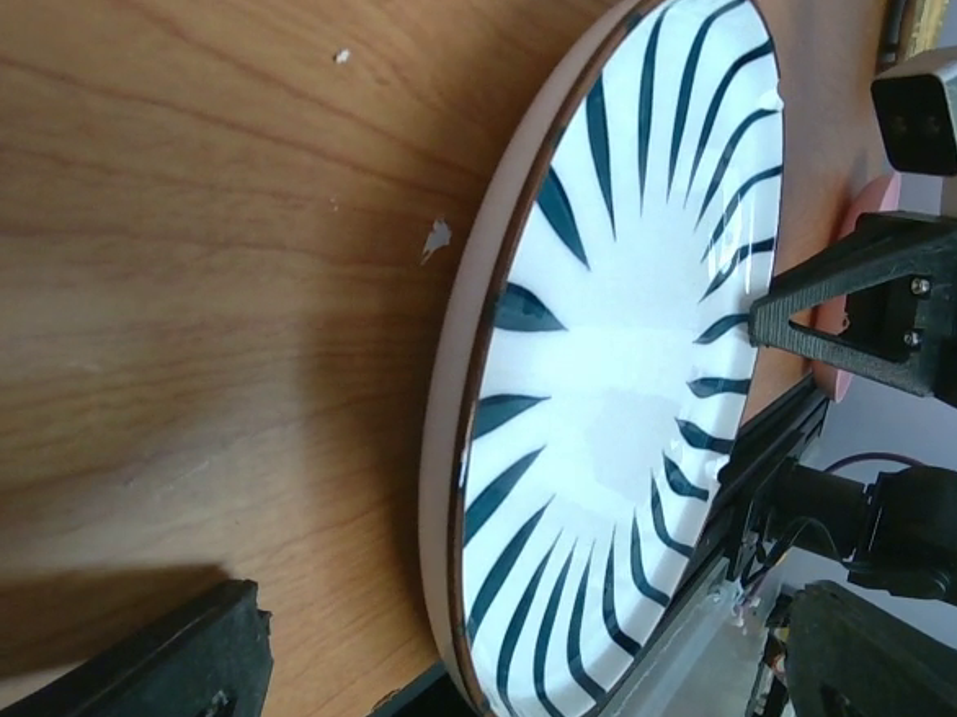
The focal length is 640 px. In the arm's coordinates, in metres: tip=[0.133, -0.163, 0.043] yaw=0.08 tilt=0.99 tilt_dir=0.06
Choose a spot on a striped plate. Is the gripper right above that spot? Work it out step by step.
Striped plate: at (596, 358)
Going straight down, the gripper lands at: (420, 570)
Gap right in the picture ≈ 0.079 m
Gap up in the picture ≈ 0.008 m
Picture right, in the arm's axes = (cos(yaw), sin(yaw)) = (cos(0.08), sin(0.08)) = (0.997, 0.080)
Picture up, in the arm's axes = (-sin(yaw), cos(yaw)) = (-0.080, 0.997)
Move = gap right × picture right + gap up × picture up = 0.079 × (0.997, 0.080) + 0.008 × (-0.080, 0.997) = (0.078, 0.014) m
Goal = tip + move = (0.133, -0.163) + (0.078, 0.014) = (0.211, -0.149) m
Length of the move = √(0.078² + 0.014²) = 0.079 m
Lined up (within 0.02 m)? 0.079 ≥ 0.02, so no
